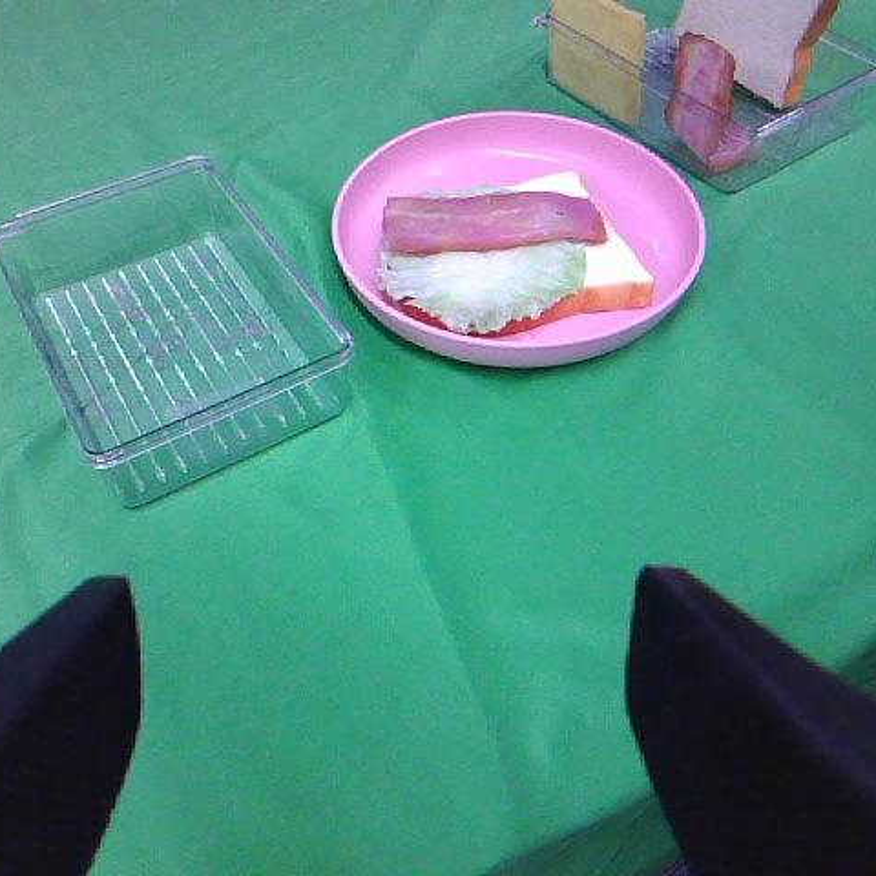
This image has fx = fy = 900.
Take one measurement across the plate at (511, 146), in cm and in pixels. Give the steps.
True span ≈ 20.7 cm
Edges: (333, 239), (705, 239)
Apparent span = 705 − 333 = 372 px
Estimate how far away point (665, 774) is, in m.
0.109
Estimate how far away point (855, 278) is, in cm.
51.7
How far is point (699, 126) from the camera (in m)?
0.562
